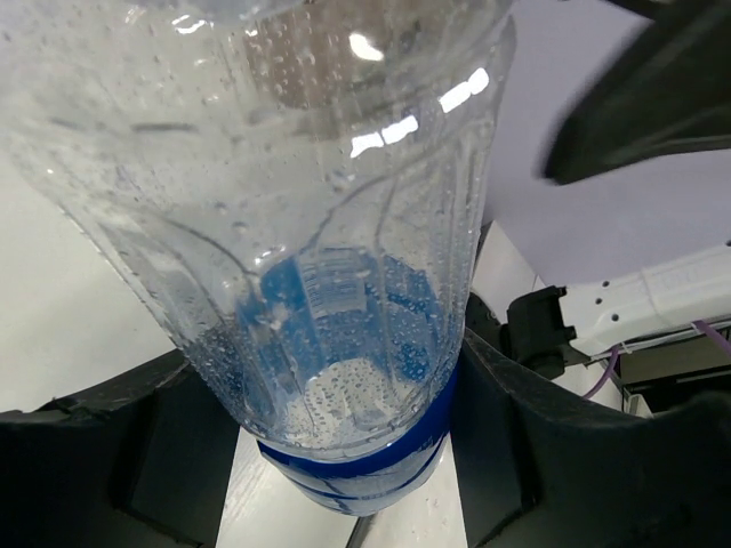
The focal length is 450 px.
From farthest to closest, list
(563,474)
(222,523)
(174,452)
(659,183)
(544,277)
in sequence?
(544,277), (659,183), (222,523), (174,452), (563,474)

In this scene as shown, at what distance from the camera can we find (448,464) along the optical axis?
47.0cm

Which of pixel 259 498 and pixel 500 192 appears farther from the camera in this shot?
pixel 500 192

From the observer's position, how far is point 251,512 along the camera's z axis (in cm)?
32.1

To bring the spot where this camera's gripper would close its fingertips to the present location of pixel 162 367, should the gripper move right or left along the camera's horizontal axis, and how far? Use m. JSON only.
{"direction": "left", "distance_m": 0.039}

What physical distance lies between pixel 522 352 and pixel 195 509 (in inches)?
16.85

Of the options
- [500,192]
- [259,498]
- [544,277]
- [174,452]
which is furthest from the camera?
[544,277]

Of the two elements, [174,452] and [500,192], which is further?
[500,192]

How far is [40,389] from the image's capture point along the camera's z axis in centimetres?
26.4

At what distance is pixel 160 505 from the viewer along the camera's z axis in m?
0.082

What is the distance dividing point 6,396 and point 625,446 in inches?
12.31

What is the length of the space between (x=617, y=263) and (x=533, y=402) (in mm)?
746

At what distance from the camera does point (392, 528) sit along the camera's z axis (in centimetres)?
39.3

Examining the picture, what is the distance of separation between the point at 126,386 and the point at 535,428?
75 millimetres

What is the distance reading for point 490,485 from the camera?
93mm

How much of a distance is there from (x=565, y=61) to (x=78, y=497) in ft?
2.233

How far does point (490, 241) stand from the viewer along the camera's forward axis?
72.0 centimetres

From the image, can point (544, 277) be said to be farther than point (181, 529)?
Yes

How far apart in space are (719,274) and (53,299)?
50.7cm

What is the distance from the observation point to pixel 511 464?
79 mm

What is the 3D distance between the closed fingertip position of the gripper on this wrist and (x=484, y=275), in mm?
552

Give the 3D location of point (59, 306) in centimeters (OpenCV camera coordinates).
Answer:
(-19.7, 1.8, 28.6)

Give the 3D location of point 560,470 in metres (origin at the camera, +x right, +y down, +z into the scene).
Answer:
(0.027, 0.026, 0.061)

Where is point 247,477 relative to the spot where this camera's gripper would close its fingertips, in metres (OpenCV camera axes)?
(-0.081, 0.130, 0.178)

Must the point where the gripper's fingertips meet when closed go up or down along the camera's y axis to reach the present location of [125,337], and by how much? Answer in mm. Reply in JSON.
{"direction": "down", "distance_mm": 24}

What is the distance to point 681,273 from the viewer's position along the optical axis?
0.394 metres

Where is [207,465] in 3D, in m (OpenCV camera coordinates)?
(-0.038, 0.045, 0.107)
